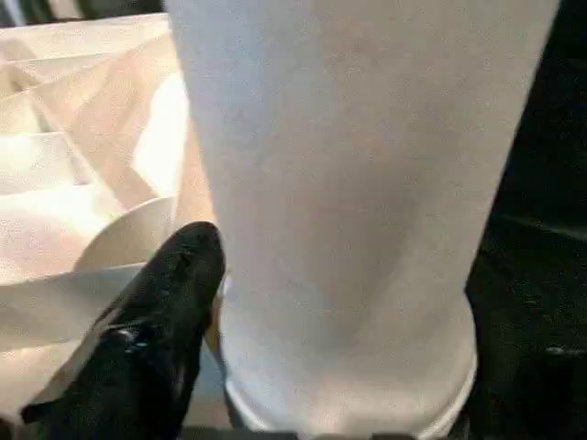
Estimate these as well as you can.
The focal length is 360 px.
**Tell me the distance between the spot at <277, 75> and the upright leg seen at <349, 182>.**
about 0.6 inches

**Checking: how far is the upright leg seen at <349, 182> from my camera right now?**
about 1.8 inches

**Estimate depth: the spot at <320, 94>.**
about 1.5 inches

**Let me know the depth of the spot at <338, 44>.**
about 1.4 inches

**Where along the depth axis is the spot at <348, 394>, counting from the camera?**
about 2.8 inches

**How far apart are the spot at <339, 95> and the spot at <401, 44> in real space, point to point?**
about 0.3 inches

**i need the depth for the spot at <277, 75>**
about 1.5 inches

**What distance separates the spot at <431, 82> from the camera?**
about 1.5 inches

